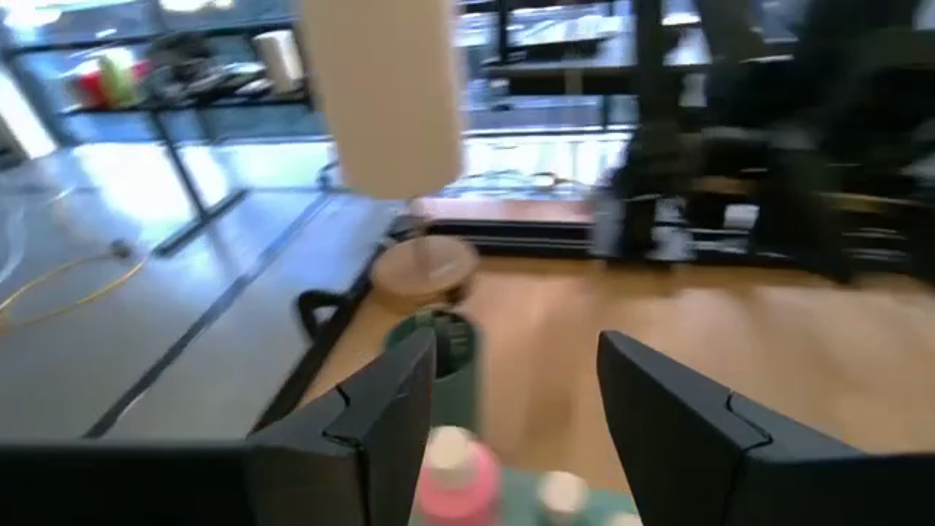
Find x, y, z, in inches, such that the dark green cup is at the fingertip point plus (x, y, z) along the camera axes x right, y down, z forward. (-0.9, 2.9, 10.1)
Estimate the position of the tall pink paint bottle with respect to the gripper's fingertips: three numbers x, y, z in inches, camera axes x right, y down, z forward. (-0.7, 3.7, 5.7)
